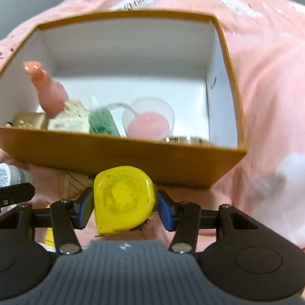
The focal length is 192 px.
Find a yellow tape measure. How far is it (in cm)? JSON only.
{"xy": [124, 198], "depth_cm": 12.9}
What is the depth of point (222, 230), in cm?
6.7
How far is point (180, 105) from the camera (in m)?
0.281
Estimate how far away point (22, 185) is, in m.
0.156
